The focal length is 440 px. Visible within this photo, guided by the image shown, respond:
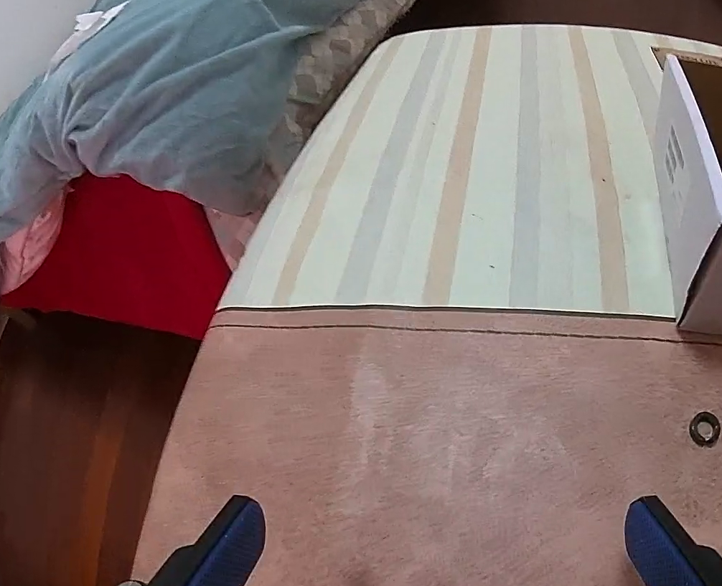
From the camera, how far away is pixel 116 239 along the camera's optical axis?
47.1cm

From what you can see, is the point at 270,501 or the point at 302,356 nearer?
the point at 270,501

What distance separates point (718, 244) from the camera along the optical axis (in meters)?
0.10

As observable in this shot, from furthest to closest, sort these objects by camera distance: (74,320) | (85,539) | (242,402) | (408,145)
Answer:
1. (74,320)
2. (85,539)
3. (408,145)
4. (242,402)

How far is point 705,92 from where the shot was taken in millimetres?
156

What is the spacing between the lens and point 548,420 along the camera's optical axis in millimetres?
153

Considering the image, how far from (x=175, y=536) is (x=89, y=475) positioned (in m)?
0.90

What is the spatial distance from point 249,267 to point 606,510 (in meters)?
0.23

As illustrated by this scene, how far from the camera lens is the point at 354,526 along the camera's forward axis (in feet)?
0.52

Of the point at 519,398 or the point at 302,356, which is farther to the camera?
the point at 302,356

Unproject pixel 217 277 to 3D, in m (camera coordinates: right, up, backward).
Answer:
(-0.157, 0.021, -0.464)

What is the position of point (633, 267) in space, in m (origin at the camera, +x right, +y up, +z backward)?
(0.123, 0.016, -0.175)

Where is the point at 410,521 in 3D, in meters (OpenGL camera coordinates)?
(0.017, -0.087, -0.151)

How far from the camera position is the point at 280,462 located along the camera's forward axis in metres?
0.19

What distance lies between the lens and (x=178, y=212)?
395mm

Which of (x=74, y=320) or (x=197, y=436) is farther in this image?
(x=74, y=320)

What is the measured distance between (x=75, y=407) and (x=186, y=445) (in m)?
1.04

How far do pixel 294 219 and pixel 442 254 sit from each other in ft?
0.34

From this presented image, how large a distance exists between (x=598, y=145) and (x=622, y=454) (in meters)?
0.18

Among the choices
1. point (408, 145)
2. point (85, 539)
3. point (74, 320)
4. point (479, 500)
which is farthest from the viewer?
point (74, 320)

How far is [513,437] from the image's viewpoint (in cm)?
15.5

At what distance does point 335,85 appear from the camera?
0.48m

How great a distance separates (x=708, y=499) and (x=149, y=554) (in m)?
0.26
